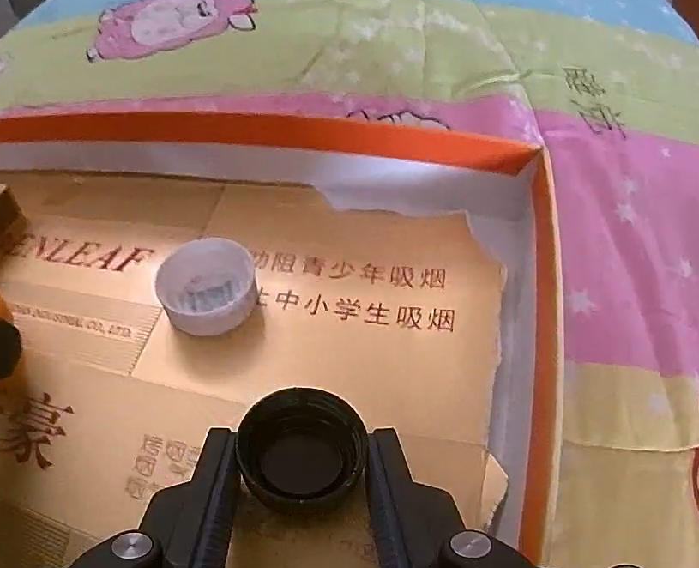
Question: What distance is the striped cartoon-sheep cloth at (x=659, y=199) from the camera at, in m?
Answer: ~0.193 metres

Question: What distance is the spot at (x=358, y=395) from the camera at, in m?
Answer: ~0.138 metres

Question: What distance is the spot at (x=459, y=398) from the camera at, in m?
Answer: ~0.136 metres

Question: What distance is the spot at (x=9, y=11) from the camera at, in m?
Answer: ~1.993 metres

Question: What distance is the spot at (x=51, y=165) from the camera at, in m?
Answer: ~0.203 metres

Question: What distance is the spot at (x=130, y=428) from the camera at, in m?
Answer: ~0.134 metres

